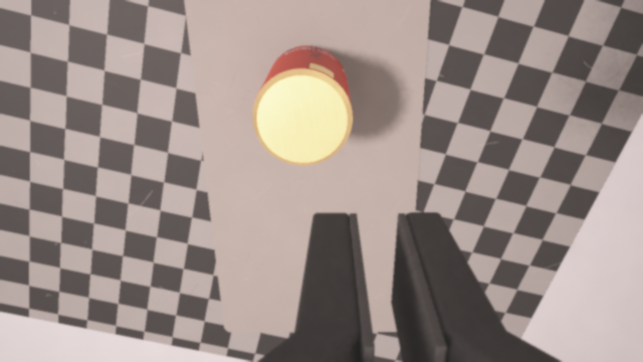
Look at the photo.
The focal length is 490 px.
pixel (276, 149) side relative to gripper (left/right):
left
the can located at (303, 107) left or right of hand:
left
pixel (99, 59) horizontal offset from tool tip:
left by 21 cm
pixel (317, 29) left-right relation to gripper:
left
